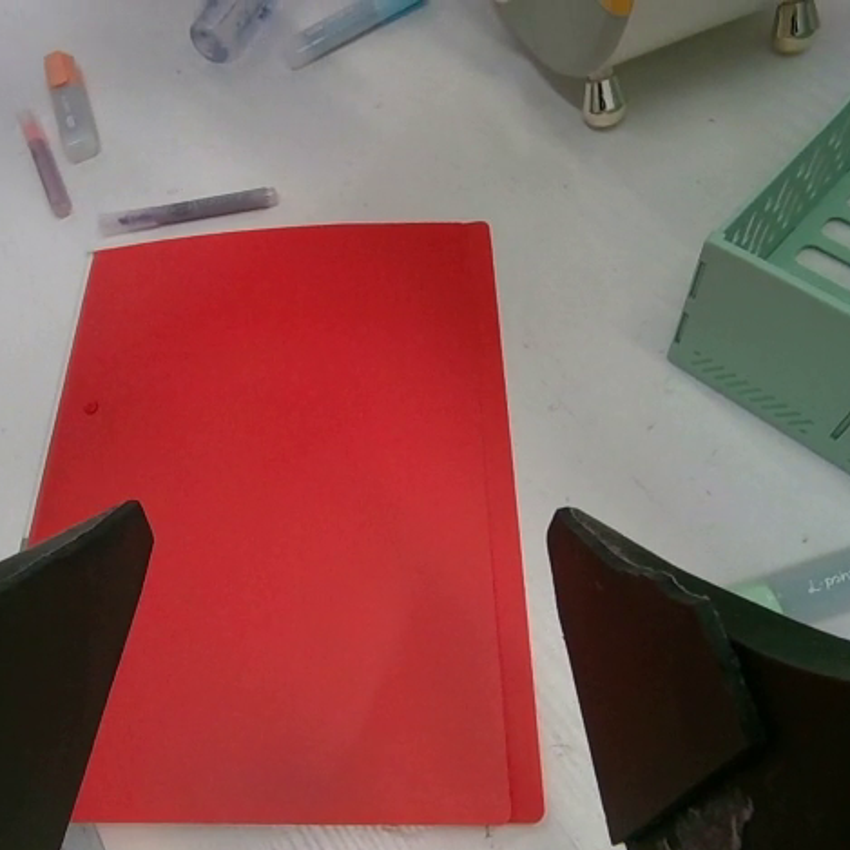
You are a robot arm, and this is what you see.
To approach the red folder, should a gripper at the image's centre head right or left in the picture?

left

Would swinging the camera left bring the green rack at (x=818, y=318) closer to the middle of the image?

no

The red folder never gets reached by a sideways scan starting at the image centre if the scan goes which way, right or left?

right

